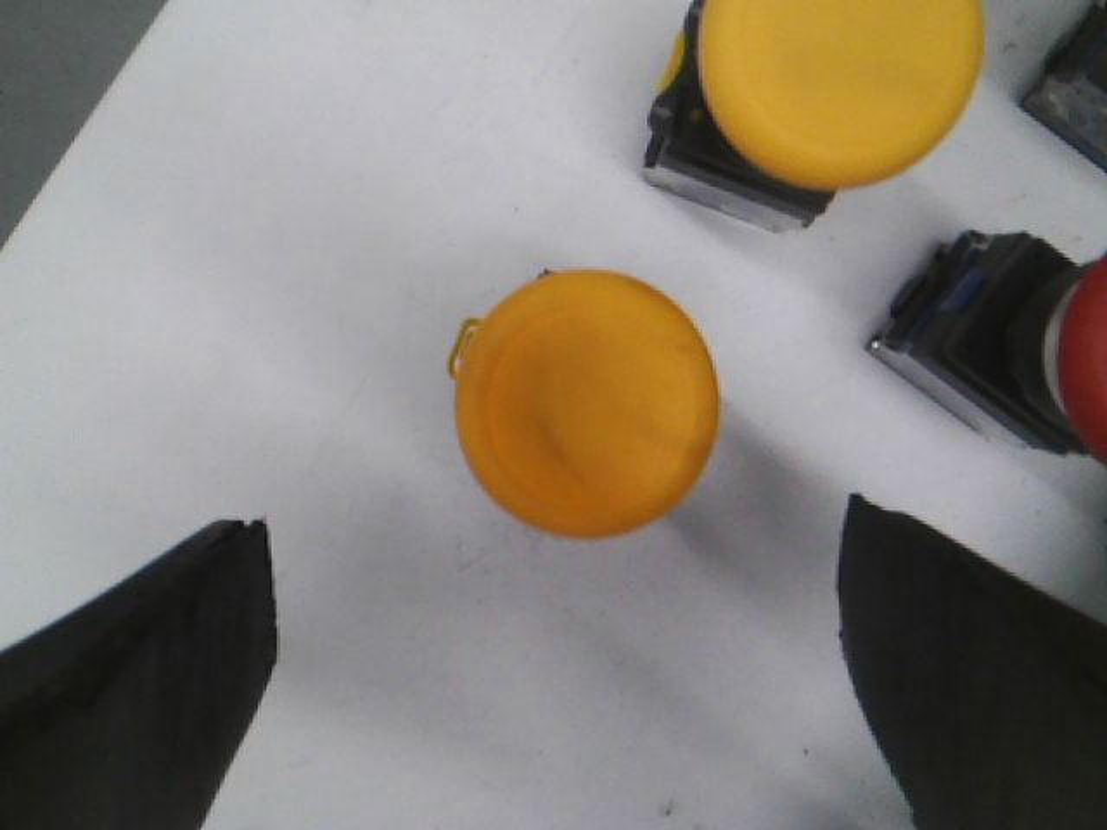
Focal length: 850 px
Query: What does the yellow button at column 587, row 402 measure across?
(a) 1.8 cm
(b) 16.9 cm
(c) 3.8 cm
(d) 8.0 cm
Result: (c) 3.8 cm
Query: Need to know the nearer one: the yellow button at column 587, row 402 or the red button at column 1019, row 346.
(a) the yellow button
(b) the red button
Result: (a) the yellow button
